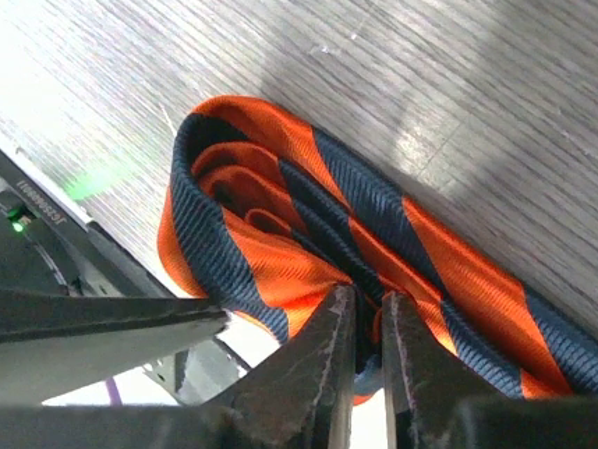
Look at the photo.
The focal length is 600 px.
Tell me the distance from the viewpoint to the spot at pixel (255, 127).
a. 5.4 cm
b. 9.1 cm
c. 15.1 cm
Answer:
c
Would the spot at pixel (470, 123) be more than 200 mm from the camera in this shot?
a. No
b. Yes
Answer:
a
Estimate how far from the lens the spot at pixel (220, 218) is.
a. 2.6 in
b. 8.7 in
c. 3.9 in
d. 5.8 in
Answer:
d
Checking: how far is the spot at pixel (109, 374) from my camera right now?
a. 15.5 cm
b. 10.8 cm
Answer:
a
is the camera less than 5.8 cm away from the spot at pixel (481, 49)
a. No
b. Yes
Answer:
a
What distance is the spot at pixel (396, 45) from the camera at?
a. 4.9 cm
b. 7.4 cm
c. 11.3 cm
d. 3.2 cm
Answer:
c
